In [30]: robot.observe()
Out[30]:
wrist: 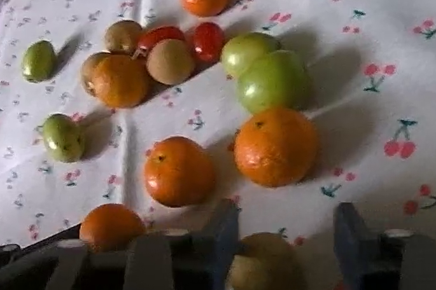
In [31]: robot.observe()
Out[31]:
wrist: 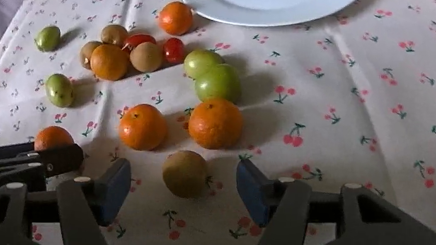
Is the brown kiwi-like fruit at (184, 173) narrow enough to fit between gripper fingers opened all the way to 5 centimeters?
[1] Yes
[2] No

[1]

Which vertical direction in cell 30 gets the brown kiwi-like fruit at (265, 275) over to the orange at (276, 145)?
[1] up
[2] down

[1]

